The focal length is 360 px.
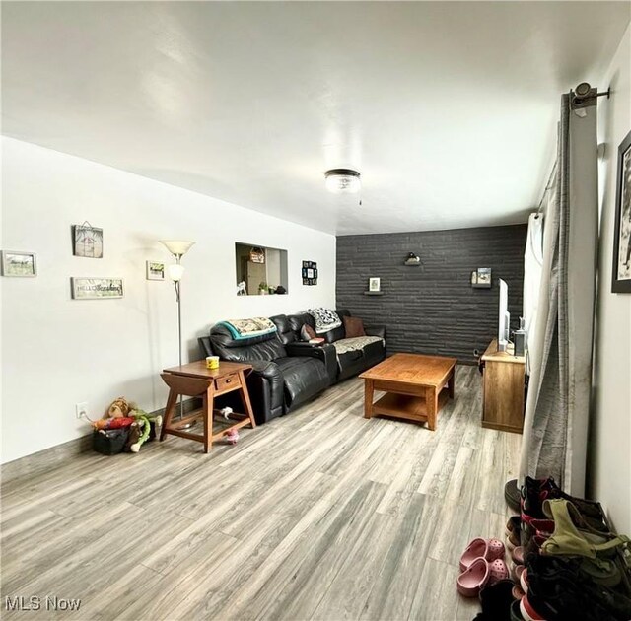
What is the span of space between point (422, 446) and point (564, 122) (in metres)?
2.35

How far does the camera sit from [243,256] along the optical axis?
207 inches

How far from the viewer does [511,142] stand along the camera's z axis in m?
2.35

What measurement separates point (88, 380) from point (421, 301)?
4903 mm

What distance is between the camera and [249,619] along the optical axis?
1375mm

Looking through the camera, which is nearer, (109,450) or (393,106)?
(393,106)

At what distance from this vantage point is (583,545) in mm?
1180

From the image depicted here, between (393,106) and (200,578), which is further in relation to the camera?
(393,106)

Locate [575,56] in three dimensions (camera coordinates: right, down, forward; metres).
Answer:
(1.08, -1.06, 1.48)

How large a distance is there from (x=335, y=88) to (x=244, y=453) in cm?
250

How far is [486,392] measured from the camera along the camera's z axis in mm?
3244

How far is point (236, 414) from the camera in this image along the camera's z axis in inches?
133

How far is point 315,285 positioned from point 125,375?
3566mm

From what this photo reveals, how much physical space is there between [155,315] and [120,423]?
98 cm

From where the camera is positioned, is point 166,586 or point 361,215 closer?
point 166,586

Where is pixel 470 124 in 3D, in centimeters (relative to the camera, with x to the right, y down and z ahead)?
(92, -110, 210)

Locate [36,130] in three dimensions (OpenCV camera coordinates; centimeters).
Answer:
(-171, -110, 218)

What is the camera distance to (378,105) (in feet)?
6.12

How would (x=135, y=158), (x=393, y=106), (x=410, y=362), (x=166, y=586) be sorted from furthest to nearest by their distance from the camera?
(x=410, y=362)
(x=135, y=158)
(x=393, y=106)
(x=166, y=586)

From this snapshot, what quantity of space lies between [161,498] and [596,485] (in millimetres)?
2308

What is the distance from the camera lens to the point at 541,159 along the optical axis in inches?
104

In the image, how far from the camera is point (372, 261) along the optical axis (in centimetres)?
641

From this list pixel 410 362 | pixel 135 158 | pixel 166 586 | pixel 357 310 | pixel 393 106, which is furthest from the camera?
pixel 357 310
